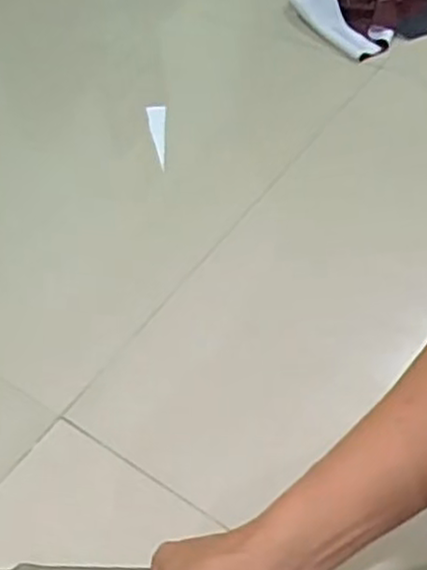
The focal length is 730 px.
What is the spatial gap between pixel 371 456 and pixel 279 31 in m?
0.680

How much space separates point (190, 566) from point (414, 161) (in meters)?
0.529

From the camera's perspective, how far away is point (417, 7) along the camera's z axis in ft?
3.273

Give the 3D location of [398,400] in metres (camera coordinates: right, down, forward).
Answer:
(0.111, 0.070, 0.443)

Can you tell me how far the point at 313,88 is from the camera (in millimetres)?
1004

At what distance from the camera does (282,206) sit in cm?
77.8

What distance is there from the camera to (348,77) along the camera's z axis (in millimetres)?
976

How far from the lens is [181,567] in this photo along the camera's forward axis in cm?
45.7

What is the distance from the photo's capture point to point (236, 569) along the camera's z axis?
0.436 metres

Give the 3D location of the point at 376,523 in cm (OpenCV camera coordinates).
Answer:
(9.8, 14.5, 44.3)

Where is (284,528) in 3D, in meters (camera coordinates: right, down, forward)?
(0.043, 0.148, 0.442)

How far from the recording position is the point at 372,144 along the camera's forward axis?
2.661 feet

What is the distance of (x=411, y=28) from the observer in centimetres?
97.1

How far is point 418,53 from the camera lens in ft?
3.083
